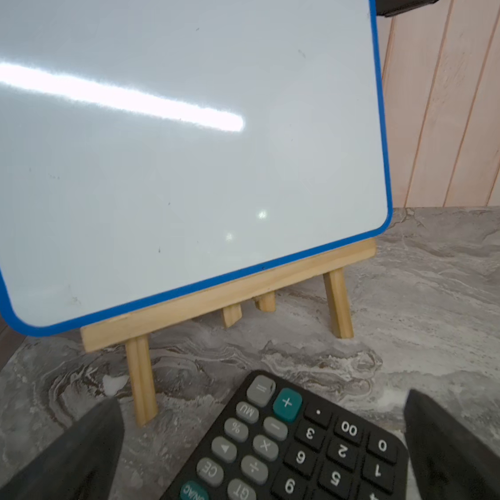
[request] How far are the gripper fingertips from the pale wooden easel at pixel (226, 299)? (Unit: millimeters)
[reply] 111 mm
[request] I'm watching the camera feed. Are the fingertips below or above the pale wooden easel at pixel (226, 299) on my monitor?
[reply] below
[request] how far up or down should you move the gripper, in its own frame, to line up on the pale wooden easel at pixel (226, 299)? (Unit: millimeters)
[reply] down: 38 mm
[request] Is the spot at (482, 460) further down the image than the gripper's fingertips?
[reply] yes
